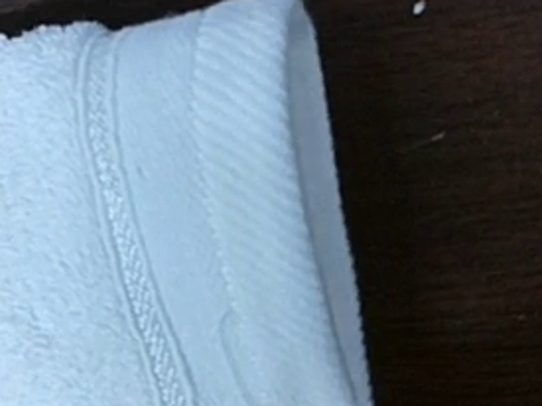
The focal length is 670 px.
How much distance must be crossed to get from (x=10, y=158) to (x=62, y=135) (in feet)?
0.038

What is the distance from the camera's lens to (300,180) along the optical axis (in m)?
0.087

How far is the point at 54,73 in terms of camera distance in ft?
0.320

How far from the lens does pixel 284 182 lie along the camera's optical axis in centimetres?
8.7

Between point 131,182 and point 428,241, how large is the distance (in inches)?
1.82

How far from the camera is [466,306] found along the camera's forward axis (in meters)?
0.102

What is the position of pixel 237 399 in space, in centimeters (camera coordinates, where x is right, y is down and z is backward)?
(-0.5, 2.9, -9.7)

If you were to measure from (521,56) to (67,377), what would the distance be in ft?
0.296

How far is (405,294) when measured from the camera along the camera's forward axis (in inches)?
4.13

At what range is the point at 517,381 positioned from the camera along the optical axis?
0.331 ft

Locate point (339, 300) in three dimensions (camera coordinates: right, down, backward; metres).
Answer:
(0.010, 0.014, -0.092)

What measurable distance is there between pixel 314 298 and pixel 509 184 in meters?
0.035

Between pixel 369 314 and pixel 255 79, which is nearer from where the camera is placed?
pixel 255 79

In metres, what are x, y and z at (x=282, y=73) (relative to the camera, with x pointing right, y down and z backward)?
(0.001, -0.017, -0.085)

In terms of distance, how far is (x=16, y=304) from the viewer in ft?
0.357

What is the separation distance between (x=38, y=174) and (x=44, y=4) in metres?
0.038

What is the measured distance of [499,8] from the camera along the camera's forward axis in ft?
0.311

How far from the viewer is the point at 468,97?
0.322ft
